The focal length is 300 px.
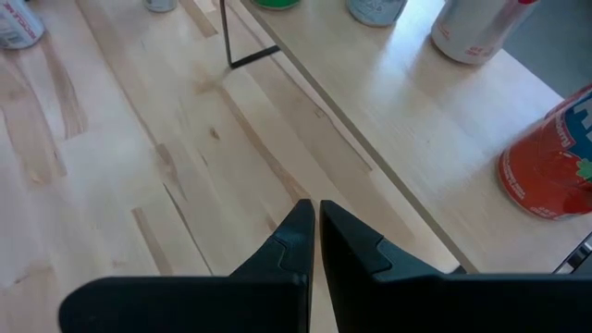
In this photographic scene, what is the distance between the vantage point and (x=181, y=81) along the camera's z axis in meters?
0.426

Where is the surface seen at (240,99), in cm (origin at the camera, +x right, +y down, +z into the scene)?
(-7.6, -8.9, 42.2)

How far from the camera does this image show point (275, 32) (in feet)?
0.927

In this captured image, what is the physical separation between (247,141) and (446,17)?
25.6cm

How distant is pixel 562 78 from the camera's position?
1.723 m

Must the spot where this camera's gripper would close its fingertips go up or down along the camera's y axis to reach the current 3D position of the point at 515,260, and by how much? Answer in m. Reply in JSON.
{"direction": "down", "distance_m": 0.048}

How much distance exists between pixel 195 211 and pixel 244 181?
66 millimetres

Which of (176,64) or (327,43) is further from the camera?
(176,64)

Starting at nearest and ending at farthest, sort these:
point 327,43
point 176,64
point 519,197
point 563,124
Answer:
point 563,124 → point 519,197 → point 327,43 → point 176,64

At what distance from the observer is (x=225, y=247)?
332 mm

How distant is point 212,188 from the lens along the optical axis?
1.183 ft

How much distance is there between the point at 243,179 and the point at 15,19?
37.2 centimetres

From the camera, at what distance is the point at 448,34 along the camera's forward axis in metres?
0.270

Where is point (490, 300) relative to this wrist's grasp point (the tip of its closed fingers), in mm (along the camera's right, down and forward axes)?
(12, -3, -75)

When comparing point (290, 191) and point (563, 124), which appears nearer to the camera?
point (563, 124)

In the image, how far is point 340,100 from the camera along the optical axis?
0.832 ft

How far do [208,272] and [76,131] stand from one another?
0.248 meters

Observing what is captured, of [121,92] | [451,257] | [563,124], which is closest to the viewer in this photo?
[563,124]

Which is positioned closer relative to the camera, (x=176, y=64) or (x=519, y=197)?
(x=519, y=197)

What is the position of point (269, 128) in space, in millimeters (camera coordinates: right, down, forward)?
(-33, -47, 405)

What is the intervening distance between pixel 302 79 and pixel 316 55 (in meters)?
0.177

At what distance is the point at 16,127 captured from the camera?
14.61 inches

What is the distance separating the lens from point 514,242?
0.210 metres

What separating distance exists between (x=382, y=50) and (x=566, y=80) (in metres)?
2.096

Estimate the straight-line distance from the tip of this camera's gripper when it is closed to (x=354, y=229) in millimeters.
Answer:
30

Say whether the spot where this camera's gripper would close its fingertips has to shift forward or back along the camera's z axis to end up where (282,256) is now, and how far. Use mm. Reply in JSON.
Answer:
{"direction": "back", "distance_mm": 44}

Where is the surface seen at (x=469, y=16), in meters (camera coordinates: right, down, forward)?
(0.146, -0.122, 0.247)
